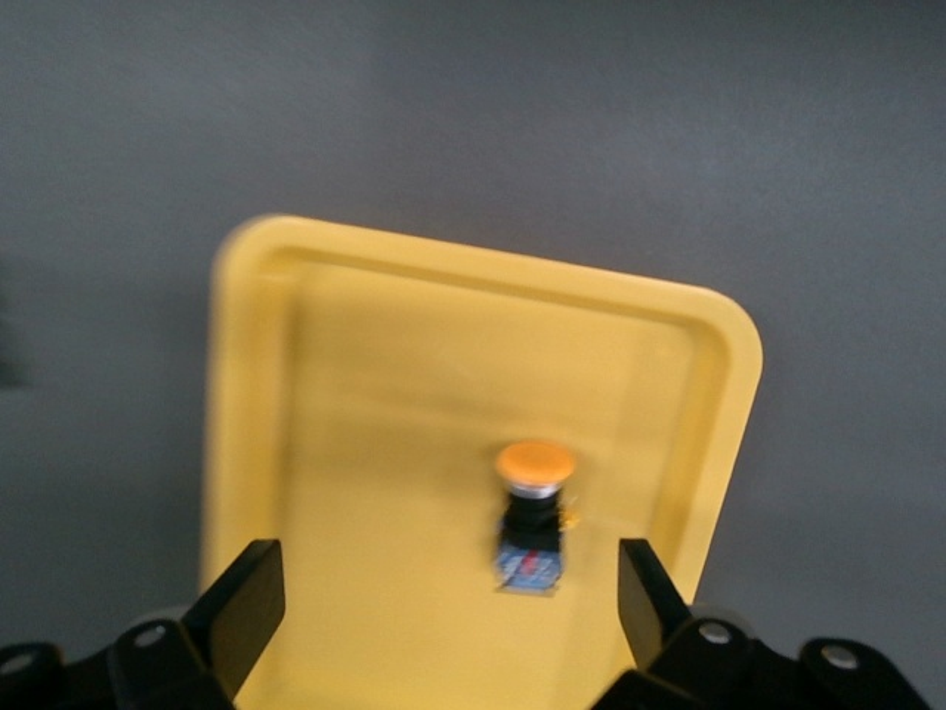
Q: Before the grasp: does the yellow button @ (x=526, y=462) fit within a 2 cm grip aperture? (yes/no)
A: No
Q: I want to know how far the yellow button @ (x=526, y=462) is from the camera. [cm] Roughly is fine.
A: 30
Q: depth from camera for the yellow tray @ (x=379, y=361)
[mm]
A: 316
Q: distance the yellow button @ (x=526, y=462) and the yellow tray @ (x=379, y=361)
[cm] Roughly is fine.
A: 10
